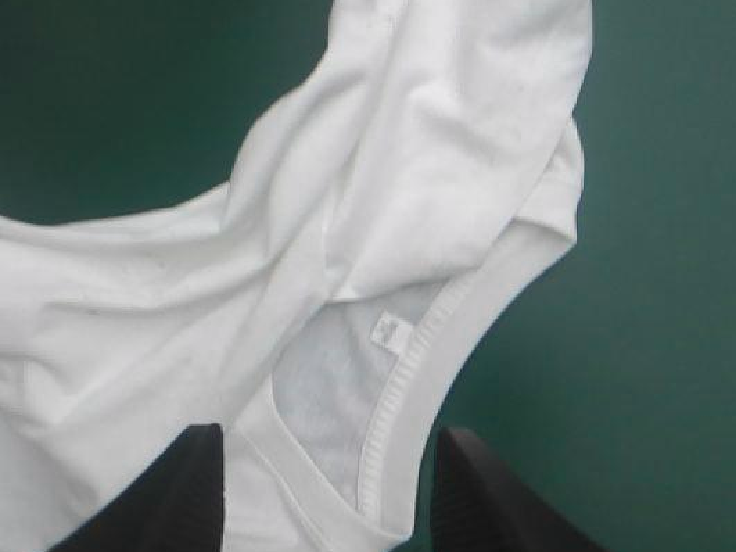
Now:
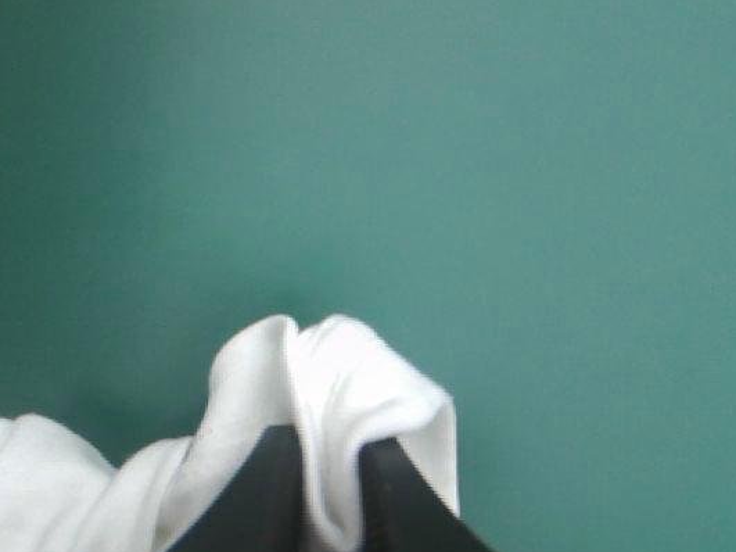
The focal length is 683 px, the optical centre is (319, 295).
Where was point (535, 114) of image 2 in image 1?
out of view
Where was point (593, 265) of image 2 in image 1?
out of view
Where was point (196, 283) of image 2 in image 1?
out of view
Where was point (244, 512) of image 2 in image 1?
on the gripper
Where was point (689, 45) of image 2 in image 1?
out of view
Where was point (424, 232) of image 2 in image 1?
out of view
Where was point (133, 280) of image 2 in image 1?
out of view
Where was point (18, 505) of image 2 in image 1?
out of view
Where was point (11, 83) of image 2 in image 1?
out of view
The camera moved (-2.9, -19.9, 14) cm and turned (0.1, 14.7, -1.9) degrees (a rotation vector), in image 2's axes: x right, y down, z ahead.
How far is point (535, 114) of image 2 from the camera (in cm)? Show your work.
Match in image 1: out of view, so can't triangulate
Depth by eye ≈ 18.5 cm
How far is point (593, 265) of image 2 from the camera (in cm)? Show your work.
Match in image 1: out of view, so can't triangulate
Depth by eye ≈ 18.3 cm
